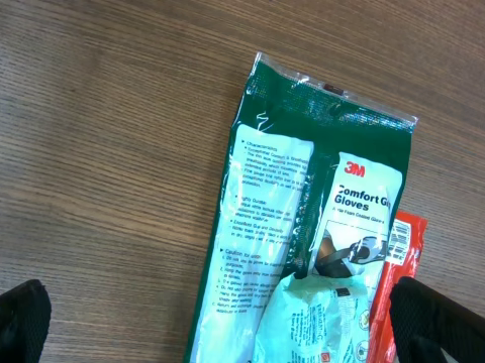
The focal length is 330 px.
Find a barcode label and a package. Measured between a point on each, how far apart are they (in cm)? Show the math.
Barcode label: at (400, 231), depth ~ 23.8 cm
Package: at (315, 136), depth ~ 21.3 cm
Gap in the image plane ~ 9.6 cm
Depth gap = 23.8 - 21.3 = 2.5 cm
Straight-line distance = sqrt(gap in the image plane**2 + depth gap**2) = sqrt(9.6**2 + 2.5**2) = 9.9 cm
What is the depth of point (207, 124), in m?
0.208
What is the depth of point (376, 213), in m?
0.224
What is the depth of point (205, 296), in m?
0.193
